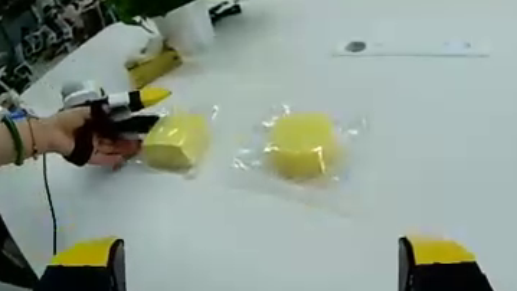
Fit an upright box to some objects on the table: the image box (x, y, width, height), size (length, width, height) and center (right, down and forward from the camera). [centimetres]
1. yellow sponge in plastic: [266, 112, 75, 67]; [7.7, 6.3, 3.9]; [5.6, 0.4, 35.7] cm

